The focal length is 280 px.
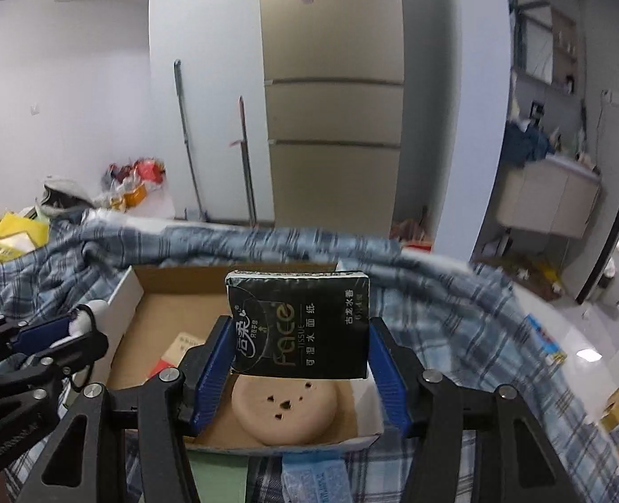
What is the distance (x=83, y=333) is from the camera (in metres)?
0.121

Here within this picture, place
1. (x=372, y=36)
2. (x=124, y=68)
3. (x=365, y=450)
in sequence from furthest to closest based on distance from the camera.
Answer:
(x=124, y=68) → (x=372, y=36) → (x=365, y=450)

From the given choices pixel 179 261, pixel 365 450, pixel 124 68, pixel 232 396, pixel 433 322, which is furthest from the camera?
pixel 124 68

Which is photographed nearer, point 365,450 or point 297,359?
point 297,359

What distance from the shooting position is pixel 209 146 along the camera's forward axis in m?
1.555

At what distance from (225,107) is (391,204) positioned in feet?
3.586

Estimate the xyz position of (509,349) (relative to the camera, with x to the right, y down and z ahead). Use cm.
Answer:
(18.4, 8.9, 18.9)

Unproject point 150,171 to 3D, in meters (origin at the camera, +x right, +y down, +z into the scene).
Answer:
(-1.690, -0.862, 2.495)

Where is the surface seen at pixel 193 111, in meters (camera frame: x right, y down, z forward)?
(-0.707, -0.868, 1.428)

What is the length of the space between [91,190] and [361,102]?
108.28 inches

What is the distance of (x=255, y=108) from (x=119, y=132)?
2.051 meters

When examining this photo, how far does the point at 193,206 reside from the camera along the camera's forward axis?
182.5cm

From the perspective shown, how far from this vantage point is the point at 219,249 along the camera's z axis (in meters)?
0.358

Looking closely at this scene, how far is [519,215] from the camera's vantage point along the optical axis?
1.074 metres

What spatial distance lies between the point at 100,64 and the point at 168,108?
63.86 inches

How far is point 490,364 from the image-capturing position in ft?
0.632

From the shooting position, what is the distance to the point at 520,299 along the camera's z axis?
28.2 centimetres

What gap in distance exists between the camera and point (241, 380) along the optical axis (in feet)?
0.639

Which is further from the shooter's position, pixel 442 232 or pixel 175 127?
pixel 175 127

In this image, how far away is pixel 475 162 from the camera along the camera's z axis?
0.988m

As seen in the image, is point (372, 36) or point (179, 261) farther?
point (372, 36)

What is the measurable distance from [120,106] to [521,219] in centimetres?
361.6

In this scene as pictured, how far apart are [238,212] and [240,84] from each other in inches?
33.46
